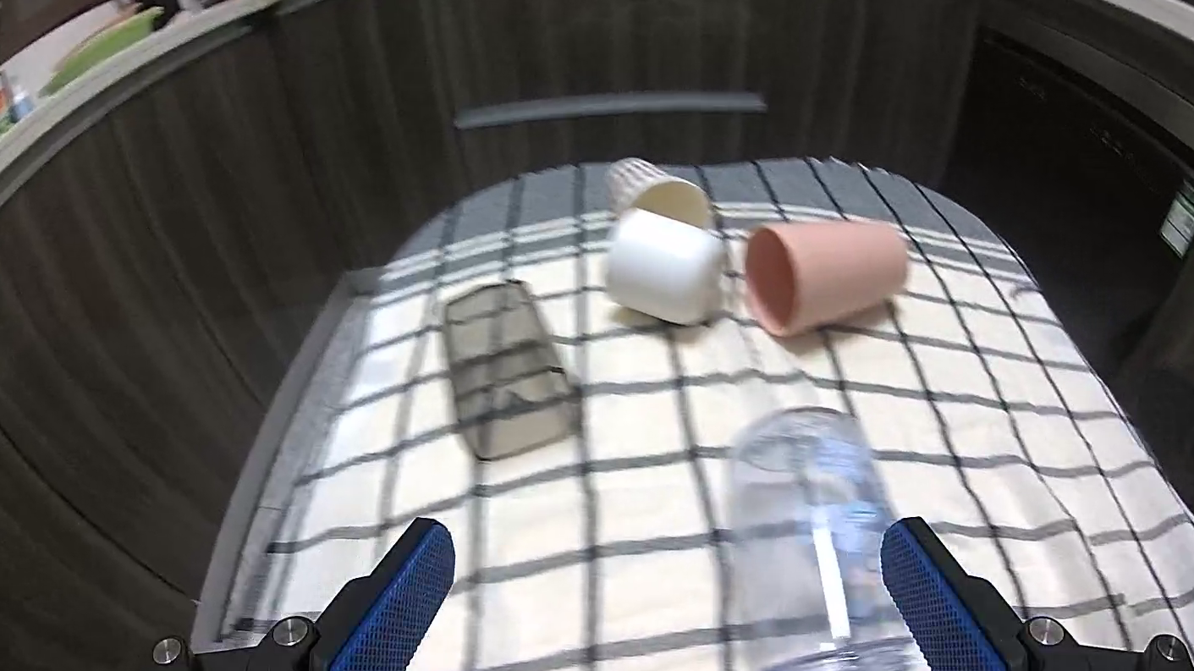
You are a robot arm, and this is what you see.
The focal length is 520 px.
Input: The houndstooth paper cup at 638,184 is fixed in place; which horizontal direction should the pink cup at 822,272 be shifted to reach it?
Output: left
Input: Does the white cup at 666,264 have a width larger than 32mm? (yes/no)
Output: yes
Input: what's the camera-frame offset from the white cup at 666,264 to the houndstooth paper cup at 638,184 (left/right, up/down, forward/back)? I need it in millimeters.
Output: 20mm left / 72mm up / 51mm forward
